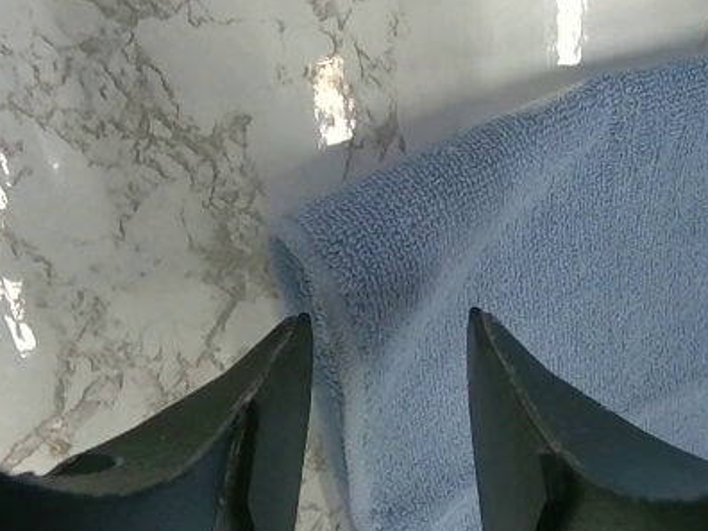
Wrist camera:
The image puts the spot at x=358, y=483 at a depth of 18.5 cm.
A string stretched from the spot at x=358, y=483 to the spot at x=333, y=49 would measure 10.9 cm.
The depth of the spot at x=338, y=186 is 16.9 cm.
The z-distance from the camera to the spot at x=585, y=86 is 17.4 cm.
